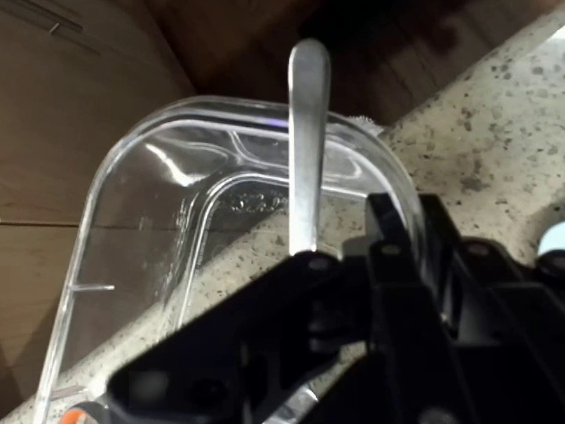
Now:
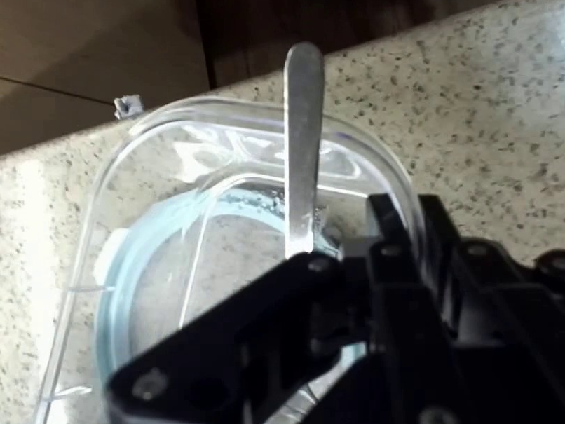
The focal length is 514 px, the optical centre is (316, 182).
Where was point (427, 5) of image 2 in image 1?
[445, 28]
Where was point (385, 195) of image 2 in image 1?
moved
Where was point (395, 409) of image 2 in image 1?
on the gripper
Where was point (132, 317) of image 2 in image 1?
out of view
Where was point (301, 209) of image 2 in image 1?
moved
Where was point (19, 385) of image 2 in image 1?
out of view
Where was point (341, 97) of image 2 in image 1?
out of view
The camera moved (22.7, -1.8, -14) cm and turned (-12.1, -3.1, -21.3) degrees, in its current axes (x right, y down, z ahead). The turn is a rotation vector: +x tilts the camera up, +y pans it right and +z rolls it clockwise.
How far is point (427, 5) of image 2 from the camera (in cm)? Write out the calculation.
Same point in image 1: (445, 28)
Lens distortion: small
With the camera's turn undone = (445, 28) rotated by (12.1, 3.1, 21.3) degrees = (560, -30)
Parallax in x = 560 - 427 = 133 px
Pixels from centre = 560 - 316 = 244 px
Depth = (focal length · move right - pixels from centre · move ahead) / parallax = (514 · 22.7 - 244 · (-14)) / 133 = (11667.8 - (-3416)) / 133 = 15083.8 / 133 = 113.4 cm
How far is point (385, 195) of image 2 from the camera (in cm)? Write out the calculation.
Same point in image 1: it moved, so can't triangulate
Depth ≈ 16.5 cm
